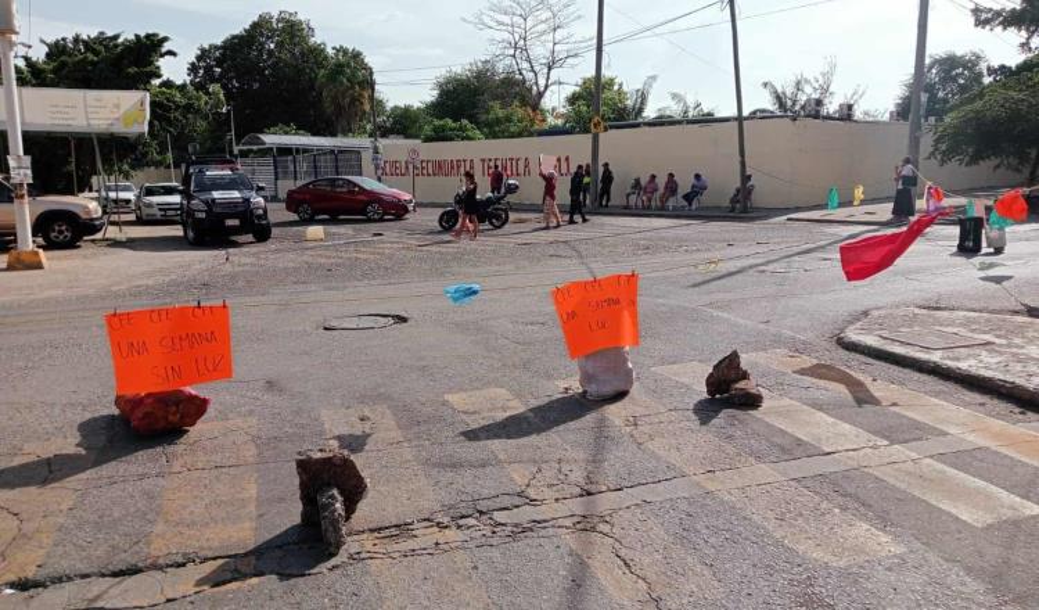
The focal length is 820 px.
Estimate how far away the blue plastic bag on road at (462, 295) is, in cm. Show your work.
Endpoints: (444, 295), (481, 288)
Physical size ≈ 32.8 cm
Apparent size = √((481 - 444)² + (295 - 288)²) = 38 px
Distance from the camera = focal length × physical size / apparent size = 820 × 32.8 / 38 = 707.8 cm
